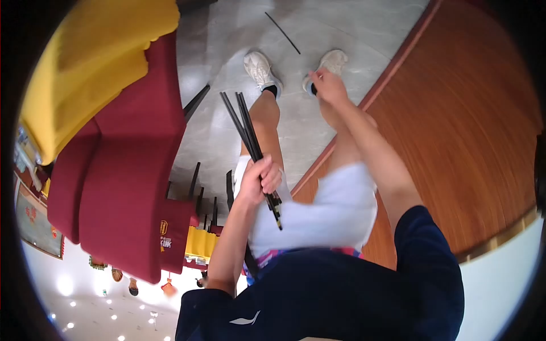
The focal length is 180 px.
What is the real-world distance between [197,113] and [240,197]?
89.8 cm

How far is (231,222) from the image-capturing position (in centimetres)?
37.1

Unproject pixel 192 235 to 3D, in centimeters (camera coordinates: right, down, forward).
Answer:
(-93.9, 63.1, 156.4)

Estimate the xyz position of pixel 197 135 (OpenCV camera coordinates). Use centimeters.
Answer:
(-62.7, -28.7, 116.3)

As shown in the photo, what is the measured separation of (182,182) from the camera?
1696mm

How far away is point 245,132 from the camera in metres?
0.306

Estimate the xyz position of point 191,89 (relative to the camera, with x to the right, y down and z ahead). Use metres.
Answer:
(-0.517, -0.484, 0.809)

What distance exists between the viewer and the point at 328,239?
43.5cm

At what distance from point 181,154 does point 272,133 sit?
1215mm

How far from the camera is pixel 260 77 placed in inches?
27.81

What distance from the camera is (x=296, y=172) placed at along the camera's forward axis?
157.6 cm

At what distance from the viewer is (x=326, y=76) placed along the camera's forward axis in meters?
0.397

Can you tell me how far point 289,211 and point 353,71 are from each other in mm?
777

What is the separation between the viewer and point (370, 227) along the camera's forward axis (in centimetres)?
44.6

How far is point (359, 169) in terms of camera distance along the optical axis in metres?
0.388

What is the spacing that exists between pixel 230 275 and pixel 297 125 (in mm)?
973
